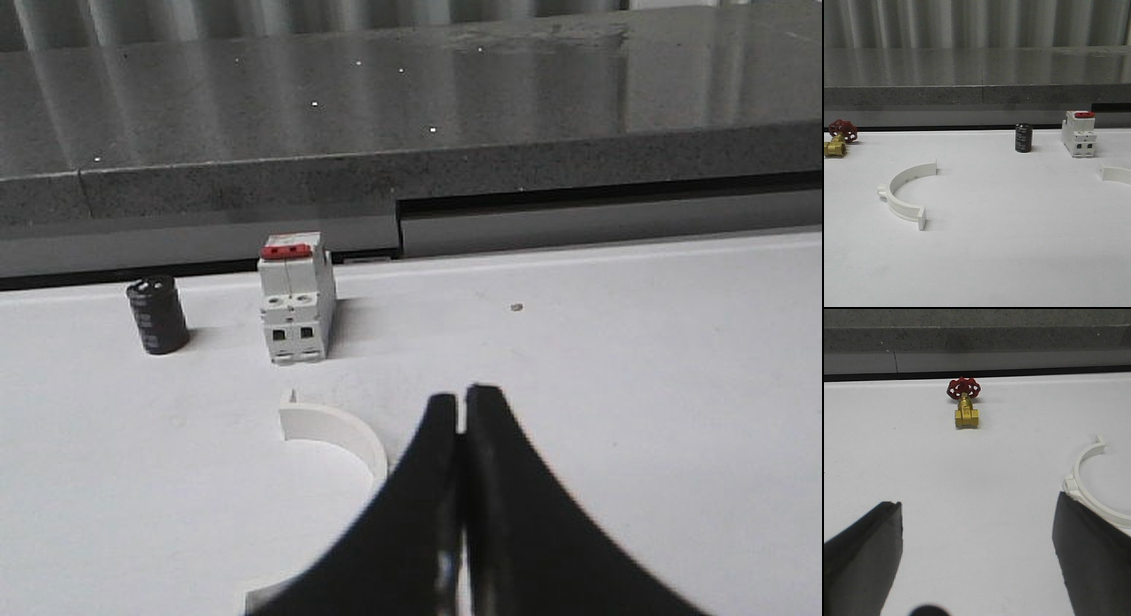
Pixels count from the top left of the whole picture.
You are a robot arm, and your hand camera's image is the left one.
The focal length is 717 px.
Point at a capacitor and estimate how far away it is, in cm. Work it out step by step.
Position in the image: (158, 317)
Endpoints: (147, 277), (169, 353)
Size in the image = √((169 - 147)² + (353 - 277)²) = 79 px
Real size ≈ 5.3 cm
Depth = focal length · real size / size in the image = 717 · 5.3 / 79 = 48.1 cm
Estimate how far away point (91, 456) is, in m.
0.40
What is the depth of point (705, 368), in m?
0.44
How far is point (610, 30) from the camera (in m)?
0.95
